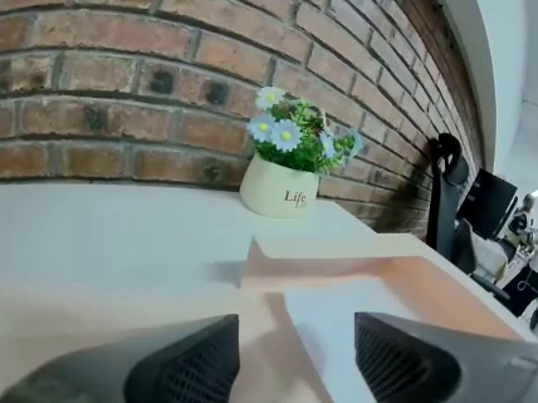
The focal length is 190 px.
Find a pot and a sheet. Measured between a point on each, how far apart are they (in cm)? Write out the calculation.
Pot: at (282, 185), depth ≈ 26.0 cm
Sheet: at (328, 352), depth ≈ 12.0 cm
Difference in the image plane ≈ 14.9 cm
Depth difference = 26.0 − 12.0 = 14.0 cm
Straight-line distance = √(difference in the image plane² + depth difference²) = √(14.9² + 14.0²) = 20.4 cm
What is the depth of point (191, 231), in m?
0.192
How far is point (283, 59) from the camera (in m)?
0.252
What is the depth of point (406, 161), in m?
0.593
